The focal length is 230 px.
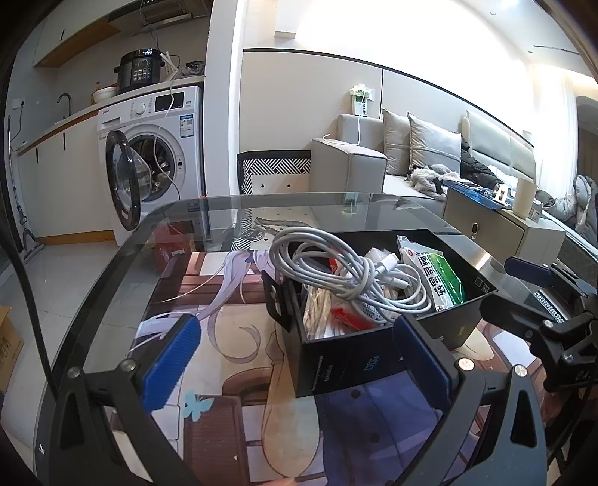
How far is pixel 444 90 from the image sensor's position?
1.37m

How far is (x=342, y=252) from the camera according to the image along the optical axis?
0.13m

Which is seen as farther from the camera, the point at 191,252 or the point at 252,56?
the point at 252,56

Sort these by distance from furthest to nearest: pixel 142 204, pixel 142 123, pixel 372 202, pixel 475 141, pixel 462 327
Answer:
pixel 475 141, pixel 142 204, pixel 142 123, pixel 372 202, pixel 462 327

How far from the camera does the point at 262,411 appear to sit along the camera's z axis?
0.13m

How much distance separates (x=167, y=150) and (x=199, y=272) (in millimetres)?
960

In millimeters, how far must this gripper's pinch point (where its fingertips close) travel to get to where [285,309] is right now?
20

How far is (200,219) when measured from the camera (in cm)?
42.3

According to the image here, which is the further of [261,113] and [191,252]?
[261,113]

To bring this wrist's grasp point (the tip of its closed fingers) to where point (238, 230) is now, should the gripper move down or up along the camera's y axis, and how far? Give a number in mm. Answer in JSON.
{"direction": "up", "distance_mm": 65}

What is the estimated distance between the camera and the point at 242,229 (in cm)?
39.4

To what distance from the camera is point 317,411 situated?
0.14 meters

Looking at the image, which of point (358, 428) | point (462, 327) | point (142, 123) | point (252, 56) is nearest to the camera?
point (358, 428)

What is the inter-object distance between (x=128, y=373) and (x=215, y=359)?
0.12 m

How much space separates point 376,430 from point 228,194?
1.16 m

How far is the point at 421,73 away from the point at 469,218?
5.081 feet

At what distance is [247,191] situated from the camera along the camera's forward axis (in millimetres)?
1631

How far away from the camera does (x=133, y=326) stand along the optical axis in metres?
0.18

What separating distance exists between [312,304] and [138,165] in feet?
3.13

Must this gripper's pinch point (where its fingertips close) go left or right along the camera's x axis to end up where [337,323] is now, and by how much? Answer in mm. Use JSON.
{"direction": "right", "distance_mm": 27}

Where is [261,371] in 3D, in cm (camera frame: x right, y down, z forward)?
(-2.9, 9.8, 16.4)

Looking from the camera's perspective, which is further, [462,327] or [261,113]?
[261,113]

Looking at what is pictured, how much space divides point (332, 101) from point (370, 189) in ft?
2.96

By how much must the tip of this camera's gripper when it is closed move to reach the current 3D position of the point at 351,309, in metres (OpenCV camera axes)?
(0.037, 0.007, 0.020)

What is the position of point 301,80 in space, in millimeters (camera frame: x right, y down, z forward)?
(28, -1174, 1291)

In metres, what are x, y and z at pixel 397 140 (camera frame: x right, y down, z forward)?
(0.666, -0.719, 1.304)

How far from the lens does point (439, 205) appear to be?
1.02 meters
